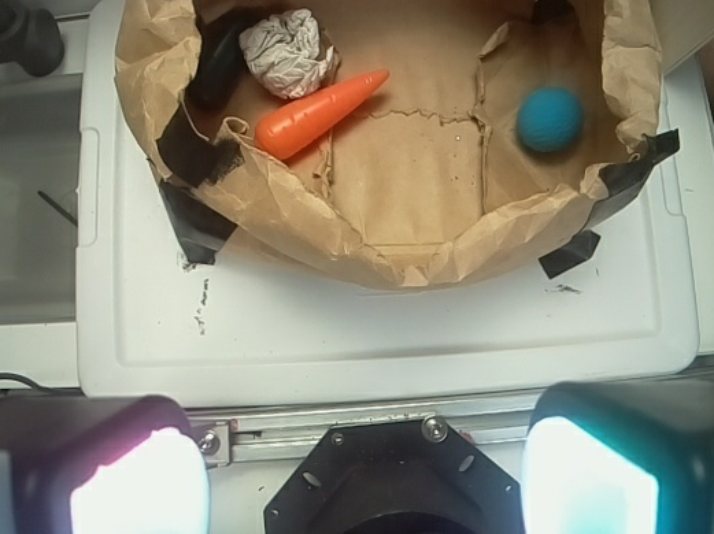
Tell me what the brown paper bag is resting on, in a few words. A white plastic lid
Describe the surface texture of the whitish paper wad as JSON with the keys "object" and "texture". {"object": "paper wad", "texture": "crumpled"}
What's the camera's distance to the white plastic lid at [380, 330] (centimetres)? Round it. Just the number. 29
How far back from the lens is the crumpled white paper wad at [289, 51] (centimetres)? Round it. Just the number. 28
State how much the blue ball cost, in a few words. Can't tell from the photo
